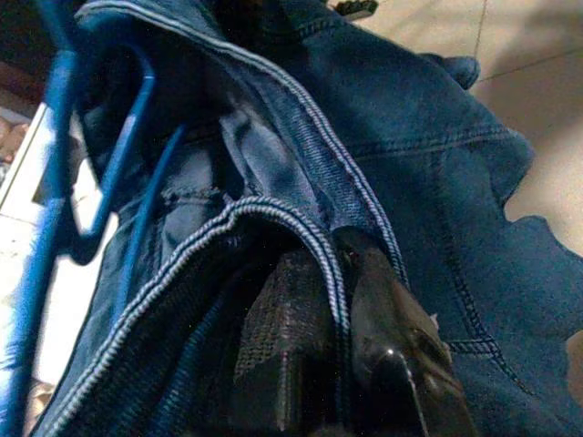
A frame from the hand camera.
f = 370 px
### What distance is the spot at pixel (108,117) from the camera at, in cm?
15

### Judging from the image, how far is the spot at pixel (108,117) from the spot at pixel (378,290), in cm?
13

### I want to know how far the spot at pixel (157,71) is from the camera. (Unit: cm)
14

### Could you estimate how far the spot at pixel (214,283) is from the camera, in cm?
8

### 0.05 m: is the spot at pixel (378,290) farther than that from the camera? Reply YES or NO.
YES

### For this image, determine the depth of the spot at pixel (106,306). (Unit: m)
0.15

